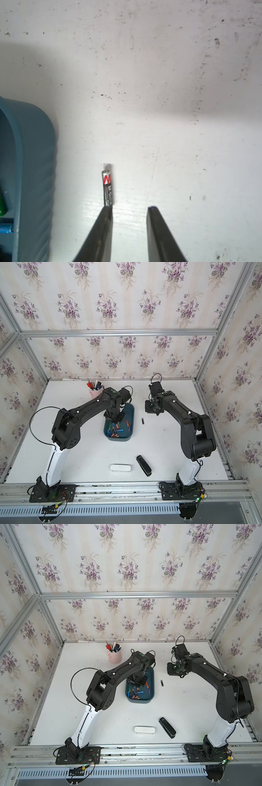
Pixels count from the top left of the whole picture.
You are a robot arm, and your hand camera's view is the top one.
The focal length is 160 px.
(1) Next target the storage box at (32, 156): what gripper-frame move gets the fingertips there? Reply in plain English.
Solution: The fingertips need to go 0.084 m left, 0.003 m up and 0.051 m forward.
